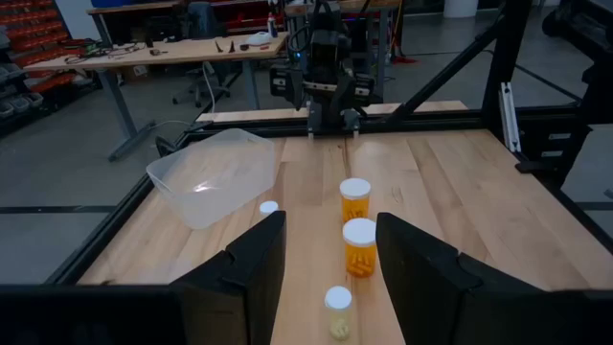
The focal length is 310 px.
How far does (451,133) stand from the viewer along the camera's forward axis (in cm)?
70.3

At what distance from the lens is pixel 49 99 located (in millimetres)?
3476

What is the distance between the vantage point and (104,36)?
11.446ft

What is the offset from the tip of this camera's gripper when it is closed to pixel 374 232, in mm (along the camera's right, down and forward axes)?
(68, 49, 265)

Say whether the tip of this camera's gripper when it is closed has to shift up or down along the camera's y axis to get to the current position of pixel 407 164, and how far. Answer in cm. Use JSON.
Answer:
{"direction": "up", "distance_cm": 4.2}

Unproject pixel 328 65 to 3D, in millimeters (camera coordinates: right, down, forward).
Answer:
(33, -188, 530)

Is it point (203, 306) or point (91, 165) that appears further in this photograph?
point (91, 165)

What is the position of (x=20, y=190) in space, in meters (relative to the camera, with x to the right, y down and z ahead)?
(-2.058, 0.103, 2.191)

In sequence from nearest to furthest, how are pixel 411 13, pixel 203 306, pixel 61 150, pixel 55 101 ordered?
pixel 203 306 < pixel 61 150 < pixel 55 101 < pixel 411 13

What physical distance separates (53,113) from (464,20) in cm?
602.7

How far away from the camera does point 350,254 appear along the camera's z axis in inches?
15.18

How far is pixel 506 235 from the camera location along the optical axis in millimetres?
442

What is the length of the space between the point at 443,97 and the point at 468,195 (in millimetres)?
2399

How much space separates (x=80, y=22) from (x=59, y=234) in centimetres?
302.5

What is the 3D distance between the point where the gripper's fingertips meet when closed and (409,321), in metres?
0.038

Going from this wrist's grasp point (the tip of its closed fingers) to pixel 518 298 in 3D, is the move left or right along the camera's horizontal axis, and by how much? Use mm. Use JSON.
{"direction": "right", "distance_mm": 21}

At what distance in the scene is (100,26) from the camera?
11.371ft

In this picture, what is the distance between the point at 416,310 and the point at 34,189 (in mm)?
2902

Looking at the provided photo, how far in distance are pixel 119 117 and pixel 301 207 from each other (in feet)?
8.978

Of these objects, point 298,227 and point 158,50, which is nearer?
point 298,227

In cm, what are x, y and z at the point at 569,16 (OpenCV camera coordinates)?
(64.3, -39.2, 75.8)

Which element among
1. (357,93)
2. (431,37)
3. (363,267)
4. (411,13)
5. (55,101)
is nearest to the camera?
(363,267)

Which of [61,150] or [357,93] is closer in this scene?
[357,93]

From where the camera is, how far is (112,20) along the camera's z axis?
351.5 centimetres

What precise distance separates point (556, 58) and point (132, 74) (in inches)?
196.64

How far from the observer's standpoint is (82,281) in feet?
1.397

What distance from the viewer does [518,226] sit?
0.452 meters
